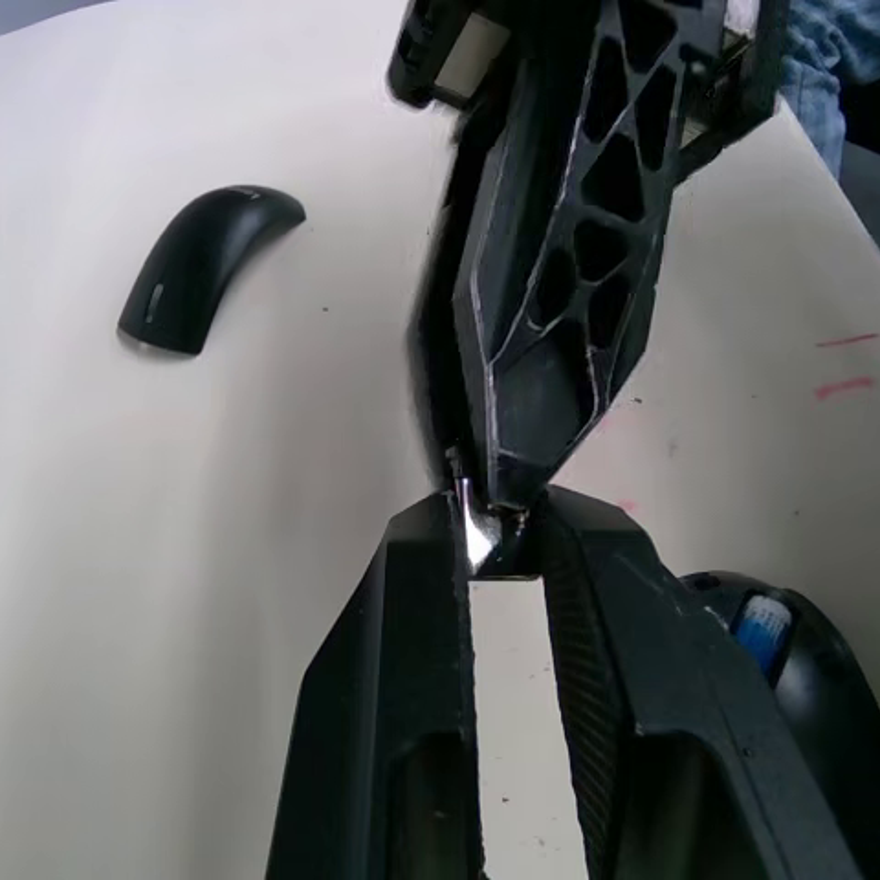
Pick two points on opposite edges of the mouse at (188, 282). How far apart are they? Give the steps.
Physical span ≈ 10.4 cm
Edges: (141, 342), (264, 187)
Apparent span = √((264 - 141)² + (342 - 187)²) = 198 px
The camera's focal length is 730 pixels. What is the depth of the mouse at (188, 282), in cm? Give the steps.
Depth = focal length · physical span / apparent span = 730 · 10.4 / 198 = 38.3 cm
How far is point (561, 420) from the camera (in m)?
0.101
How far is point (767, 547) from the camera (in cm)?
23.0
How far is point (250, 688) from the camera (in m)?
0.248
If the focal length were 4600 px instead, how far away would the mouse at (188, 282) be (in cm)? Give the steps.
Depth = focal length · physical span / apparent span = 4600 · 10.4 / 198 = 241.6 cm
